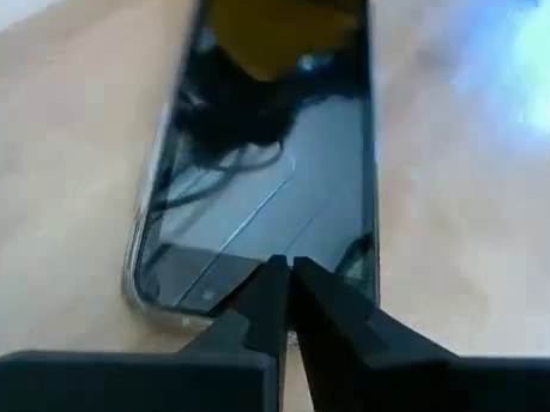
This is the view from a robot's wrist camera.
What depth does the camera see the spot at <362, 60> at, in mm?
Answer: ~189 millimetres.
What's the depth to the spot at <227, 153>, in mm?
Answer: ~147 millimetres.
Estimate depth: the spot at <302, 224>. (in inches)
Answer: ~5.8 inches.
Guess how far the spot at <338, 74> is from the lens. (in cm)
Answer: ~18.0 centimetres.
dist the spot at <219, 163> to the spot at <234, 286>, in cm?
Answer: ~4.6 centimetres.
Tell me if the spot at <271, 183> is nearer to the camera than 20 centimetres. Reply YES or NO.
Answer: YES.
